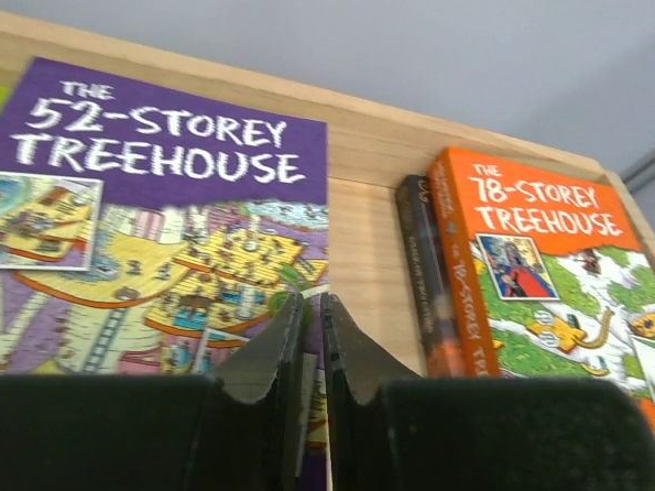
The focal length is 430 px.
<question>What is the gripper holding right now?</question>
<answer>Nothing visible</answer>
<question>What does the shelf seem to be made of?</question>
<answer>Light-coloured wood</answer>
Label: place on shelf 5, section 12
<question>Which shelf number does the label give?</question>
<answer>The label gives shelf 5.</answer>
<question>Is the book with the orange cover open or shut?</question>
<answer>The book with the orange cover is shut.</answer>
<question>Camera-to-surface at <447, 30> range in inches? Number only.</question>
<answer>17.2</answer>
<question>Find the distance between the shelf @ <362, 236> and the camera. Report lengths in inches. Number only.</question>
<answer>10.0</answer>
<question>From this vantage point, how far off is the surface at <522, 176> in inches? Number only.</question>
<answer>10.5</answer>
